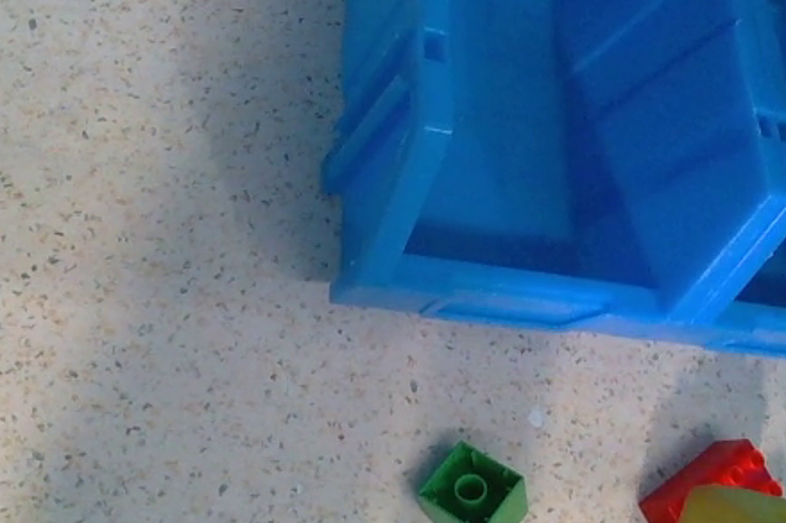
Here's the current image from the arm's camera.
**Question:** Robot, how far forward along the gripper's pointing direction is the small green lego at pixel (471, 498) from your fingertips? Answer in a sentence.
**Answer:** Ignoring sideways offset, the small green lego at pixel (471, 498) is ahead of the fingertips along the gripper's pointing direction by 14.9 centimetres.

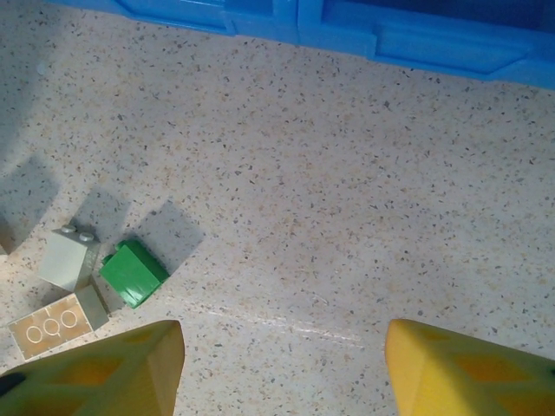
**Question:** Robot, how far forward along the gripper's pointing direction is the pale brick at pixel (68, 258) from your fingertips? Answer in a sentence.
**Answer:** Ignoring sideways offset, the pale brick at pixel (68, 258) is ahead of the fingertips along the gripper's pointing direction by 13.8 centimetres.

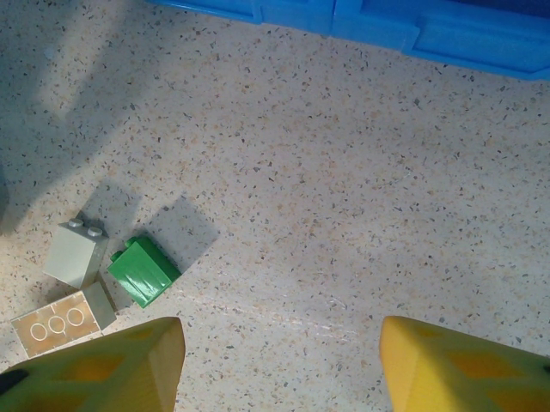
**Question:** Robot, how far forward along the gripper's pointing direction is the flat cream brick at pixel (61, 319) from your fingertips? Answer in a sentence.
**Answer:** Ignoring sideways offset, the flat cream brick at pixel (61, 319) is ahead of the fingertips along the gripper's pointing direction by 10.7 centimetres.

